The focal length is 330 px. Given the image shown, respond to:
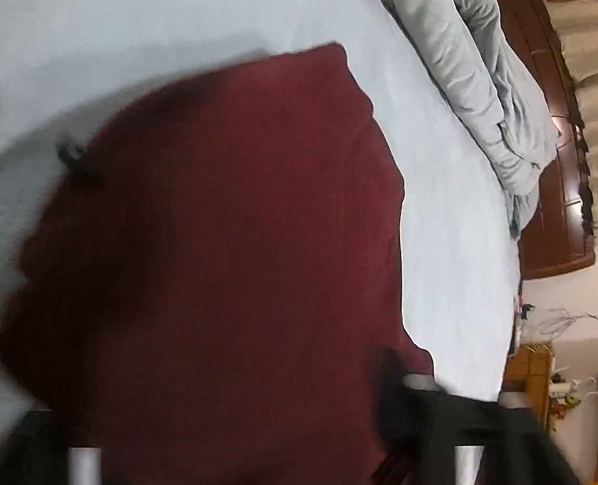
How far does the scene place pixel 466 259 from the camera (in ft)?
1.84

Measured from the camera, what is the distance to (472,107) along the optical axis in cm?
71.1

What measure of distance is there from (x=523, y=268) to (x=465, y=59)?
174.6cm

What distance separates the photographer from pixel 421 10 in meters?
0.45

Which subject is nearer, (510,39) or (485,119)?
(485,119)

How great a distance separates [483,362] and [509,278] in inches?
28.58

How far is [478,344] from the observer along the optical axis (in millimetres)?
636

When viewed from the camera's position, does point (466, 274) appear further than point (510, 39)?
No

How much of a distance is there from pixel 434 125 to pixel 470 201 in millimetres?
253

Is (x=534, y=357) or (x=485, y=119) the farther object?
(x=534, y=357)

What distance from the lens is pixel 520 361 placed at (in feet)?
6.21

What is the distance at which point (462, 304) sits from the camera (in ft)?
1.69

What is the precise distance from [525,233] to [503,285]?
37.00 inches

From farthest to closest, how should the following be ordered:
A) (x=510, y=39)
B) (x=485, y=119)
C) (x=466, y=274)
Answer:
(x=510, y=39) → (x=485, y=119) → (x=466, y=274)

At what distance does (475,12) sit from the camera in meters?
0.67

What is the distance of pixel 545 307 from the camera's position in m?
1.75

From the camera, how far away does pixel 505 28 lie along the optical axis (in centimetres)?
123.5

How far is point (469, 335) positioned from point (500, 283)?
52.8 cm

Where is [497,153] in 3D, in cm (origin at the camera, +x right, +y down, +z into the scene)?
(73.3, -31.8, 99.1)

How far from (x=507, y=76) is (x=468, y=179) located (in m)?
0.52

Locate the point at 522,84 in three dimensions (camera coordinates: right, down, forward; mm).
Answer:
(867, -588, 907)

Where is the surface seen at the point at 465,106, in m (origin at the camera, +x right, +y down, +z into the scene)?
(0.437, -0.345, 0.706)

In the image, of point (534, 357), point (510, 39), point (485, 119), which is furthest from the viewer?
point (534, 357)
